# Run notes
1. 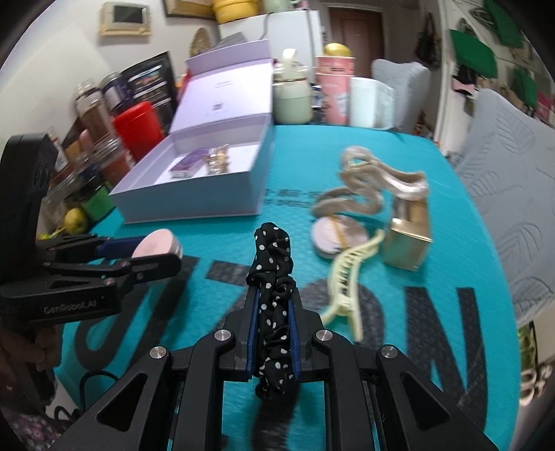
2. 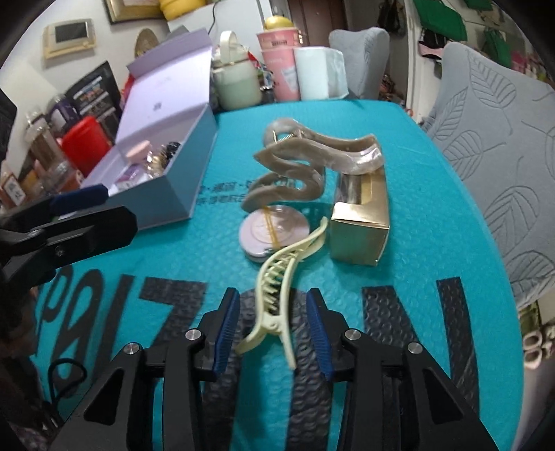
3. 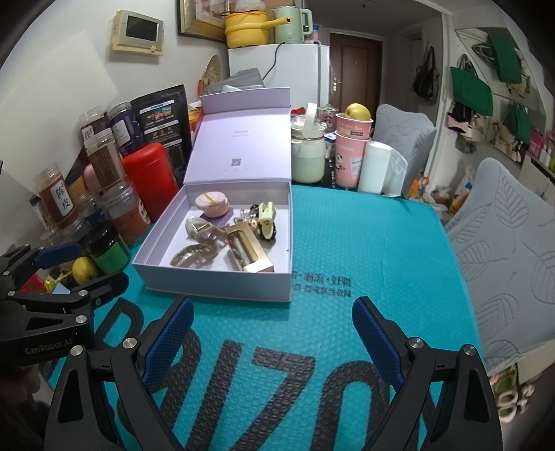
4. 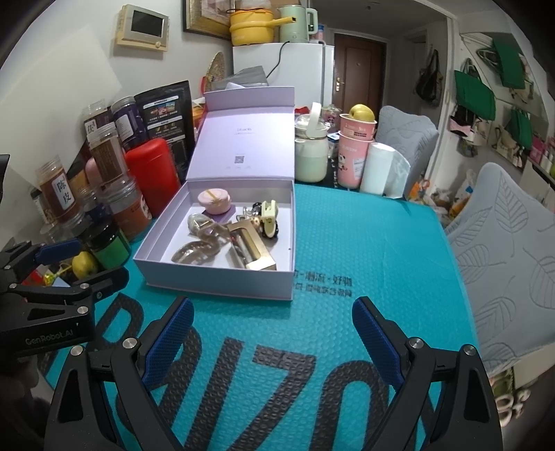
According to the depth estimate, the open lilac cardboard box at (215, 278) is 252 mm from the camera.
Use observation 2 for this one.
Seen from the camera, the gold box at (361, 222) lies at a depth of 116 mm.
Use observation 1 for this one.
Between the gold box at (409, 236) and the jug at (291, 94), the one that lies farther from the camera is the jug.
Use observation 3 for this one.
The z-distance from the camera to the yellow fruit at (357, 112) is 369 mm.
